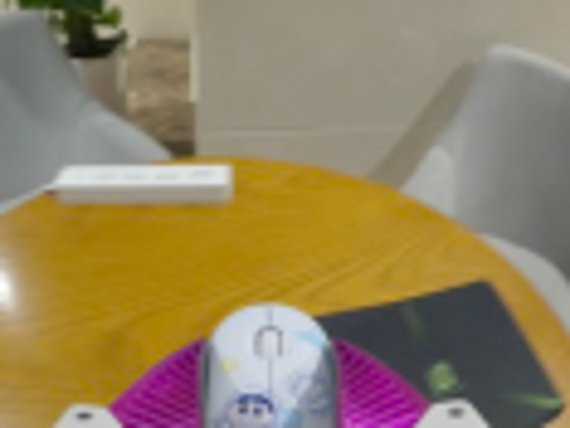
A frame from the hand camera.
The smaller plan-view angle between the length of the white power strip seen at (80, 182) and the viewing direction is 80°.
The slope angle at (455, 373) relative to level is 0°.
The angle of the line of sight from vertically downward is 48°.
